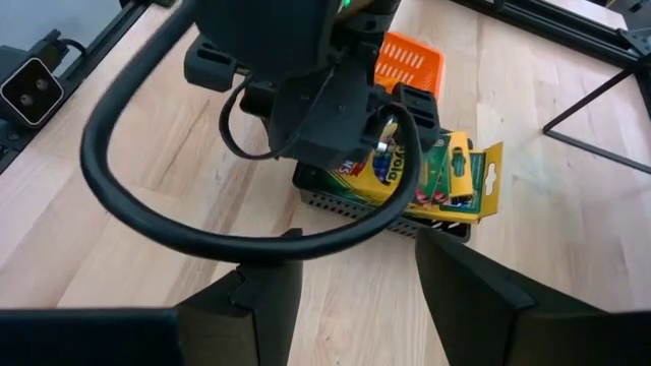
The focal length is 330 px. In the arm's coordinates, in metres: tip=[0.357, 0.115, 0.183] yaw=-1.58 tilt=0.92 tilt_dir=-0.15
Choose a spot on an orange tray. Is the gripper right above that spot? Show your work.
Orange tray: at (410, 62)
Going straight down, the gripper lands at: (297, 324)
Offset right in the picture ≈ 0.108 m
Offset up in the picture ≈ 0.276 m
Picture right, in the arm's axes = (cos(yaw), sin(yaw)) = (cos(-1.58), sin(-1.58)) = (-0.009, -1.000)
Picture up, in the arm's axes = (-sin(yaw), cos(yaw)) = (1.000, -0.009)
Move = offset right · picture right + offset up · picture up = 0.108 · (-0.009, -1.000) + 0.276 · (1.000, -0.009) = (0.275, -0.110) m
Goal = tip + move = (0.357, 0.115) + (0.275, -0.110) = (0.632, 0.005) m
Distance to move = √(0.275² + (-0.110)²) = 0.296 m
Lined up (within 0.02 m)? 0.296 ≥ 0.02, so no
